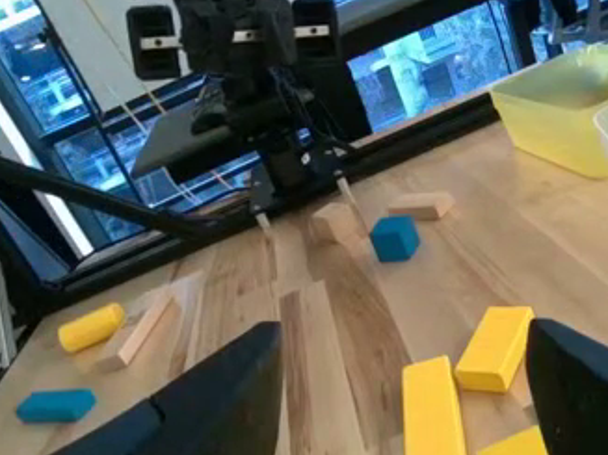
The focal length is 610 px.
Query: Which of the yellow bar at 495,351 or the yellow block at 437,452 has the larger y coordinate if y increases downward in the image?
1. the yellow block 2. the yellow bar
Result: 1
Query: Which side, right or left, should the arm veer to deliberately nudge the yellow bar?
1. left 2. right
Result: 2
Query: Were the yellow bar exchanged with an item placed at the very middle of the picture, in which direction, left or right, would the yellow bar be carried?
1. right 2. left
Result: 2
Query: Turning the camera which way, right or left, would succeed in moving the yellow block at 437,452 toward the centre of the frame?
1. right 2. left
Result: 1
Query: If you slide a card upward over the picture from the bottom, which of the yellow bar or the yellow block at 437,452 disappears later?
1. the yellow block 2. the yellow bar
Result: 2
